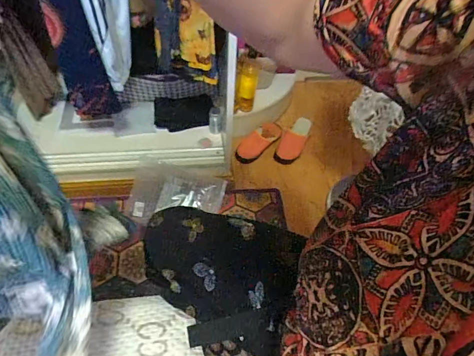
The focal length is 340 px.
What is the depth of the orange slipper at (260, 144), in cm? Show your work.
Opposite edges: (237, 160), (276, 124)
Real size across the line of sight: about 21.2 cm
Size in pixels = sqrt((276 - 237)^2 + (160 - 124)^2) = 53 px
Depth = focal length * real size / size in pixels = 340 * 21.2 / 53 = 136.0 cm
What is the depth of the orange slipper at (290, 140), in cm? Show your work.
Opposite edges: (303, 117), (283, 164)
Real size across the line of sight: about 20.3 cm
Size in pixels = sqrt((303 - 283)^2 + (164 - 117)^2) = 51 px
Depth = focal length * real size / size in pixels = 340 * 20.3 / 51 = 135.3 cm
